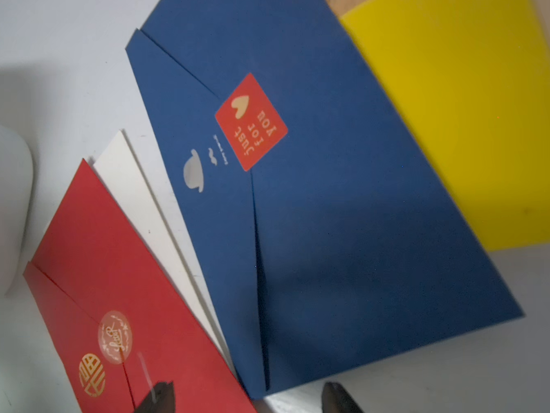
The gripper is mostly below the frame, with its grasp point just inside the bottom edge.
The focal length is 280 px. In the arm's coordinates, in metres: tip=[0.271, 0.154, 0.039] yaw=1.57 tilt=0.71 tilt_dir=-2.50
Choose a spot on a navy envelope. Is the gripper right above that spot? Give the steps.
Navy envelope: pixel (334, 231)
Where the gripper would land: (278, 367)
Gap right in the image ≈ 0.027 m
Gap up in the image ≈ 0.056 m
Image right, in the arm's axes = (cos(yaw), sin(yaw)) = (cos(1.57), sin(1.57)) = (0.001, 1.000)
Image up, in the arm's axes = (-sin(yaw), cos(yaw)) = (-1.000, 0.001)
Move = gap right × image right + gap up × image up = 0.027 × (0.001, 1.000) + 0.056 × (-1.000, 0.001) = (-0.056, 0.027) m
New position = tip + move = (0.271, 0.154) + (-0.056, 0.027) = (0.215, 0.181) m
Distance to move = √((-0.056)² + 0.027²) = 0.062 m
Lined up (within 0.02 m)? 0.062 ≥ 0.02, so no
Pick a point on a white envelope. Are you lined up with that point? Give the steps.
White envelope: pixel (140, 197)
Where the gripper would land: (278, 367)
Gap right in the image ≈ -0.092 m
Gap up in the image ≈ 0.083 m
Image right, in the arm's axes = (cos(yaw), sin(yaw)) = (cos(1.57), sin(1.57)) = (0.001, 1.000)
Image up, in the arm's axes = (-sin(yaw), cos(yaw)) = (-1.000, 0.001)
Move = gap right × image right + gap up × image up = -0.092 × (0.001, 1.000) + 0.083 × (-1.000, 0.001) = (-0.083, -0.092) m
New position = tip + move = (0.271, 0.154) + (-0.083, -0.092) = (0.188, 0.062) m
Distance to move = √((-0.083)² + (-0.092)²) = 0.124 m
Lined up (within 0.02 m)? 0.124 ≥ 0.02, so no
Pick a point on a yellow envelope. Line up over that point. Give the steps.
Yellow envelope: pixel (475, 125)
Where the gripper would land: (278, 367)
Gap right in the image ≈ 0.073 m
Gap up in the image ≈ 0.086 m
Image right, in the arm's axes = (cos(yaw), sin(yaw)) = (cos(1.57), sin(1.57)) = (0.001, 1.000)
Image up, in the arm's axes = (-sin(yaw), cos(yaw)) = (-1.000, 0.001)
Move = gap right × image right + gap up × image up = 0.073 × (0.001, 1.000) + 0.086 × (-1.000, 0.001) = (-0.086, 0.073) m
New position = tip + move = (0.271, 0.154) + (-0.086, 0.073) = (0.185, 0.227) m
Distance to move = √((-0.086)² + 0.073²) = 0.113 m
Lined up before the move (within 0.02 m)? 0.113 ≥ 0.02, so no
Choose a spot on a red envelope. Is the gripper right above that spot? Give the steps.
Red envelope: pixel (122, 260)
Where the gripper would land: (278, 367)
Gap right in the image ≈ -0.105 m
Gap up in the image ≈ 0.046 m
Image right, in the arm's axes = (cos(yaw), sin(yaw)) = (cos(1.57), sin(1.57)) = (0.001, 1.000)
Image up, in the arm's axes = (-sin(yaw), cos(yaw)) = (-1.000, 0.001)
Move = gap right × image right + gap up × image up = -0.105 × (0.001, 1.000) + 0.046 × (-1.000, 0.001) = (-0.046, -0.105) m
New position = tip + move = (0.271, 0.154) + (-0.046, -0.105) = (0.225, 0.049) m
Distance to move = √((-0.046)² + (-0.105)²) = 0.115 m
Lined up (within 0.02 m)? 0.115 ≥ 0.02, so no
